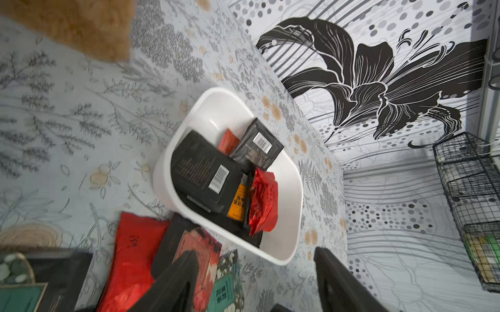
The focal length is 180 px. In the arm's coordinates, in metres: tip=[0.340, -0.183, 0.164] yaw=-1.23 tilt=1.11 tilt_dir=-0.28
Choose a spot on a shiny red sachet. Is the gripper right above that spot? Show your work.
Shiny red sachet: at (262, 218)
Spot straight below the gripper: (152, 242)
Error right in the picture ≈ 0.125 m
Error up in the picture ≈ 0.023 m
Picture right, in the arm's axes = (cos(yaw), sin(yaw)) = (cos(-1.23), sin(-1.23)) = (0.334, -0.942)
Picture up, in the arm's axes = (-sin(yaw), cos(yaw)) = (0.942, 0.334)
Move = error right × picture right + error up × picture up = 0.125 × (0.334, -0.942) + 0.023 × (0.942, 0.334) = (0.063, -0.110) m
Target = tip + move = (0.340, -0.183) + (0.063, -0.110) = (0.403, -0.293) m
Distance to move = √(0.063² + (-0.110)²) = 0.127 m
Lined up (within 0.02 m)? 0.127 ≥ 0.02, so no
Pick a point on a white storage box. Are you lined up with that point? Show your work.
White storage box: at (219, 112)
Spot straight below the gripper: (152, 242)
Error right in the picture ≈ 0.058 m
Error up in the picture ≈ 0.162 m
Picture right, in the arm's axes = (cos(yaw), sin(yaw)) = (cos(-1.23), sin(-1.23)) = (0.334, -0.942)
Picture up, in the arm's axes = (-sin(yaw), cos(yaw)) = (0.942, 0.334)
Move = error right × picture right + error up × picture up = 0.058 × (0.334, -0.942) + 0.162 × (0.942, 0.334) = (0.172, -0.001) m
Target = tip + move = (0.340, -0.183) + (0.172, -0.001) = (0.512, -0.184) m
Distance to move = √(0.172² + (-0.001)²) = 0.172 m
Lined up (within 0.02 m)? 0.172 ≥ 0.02, so no
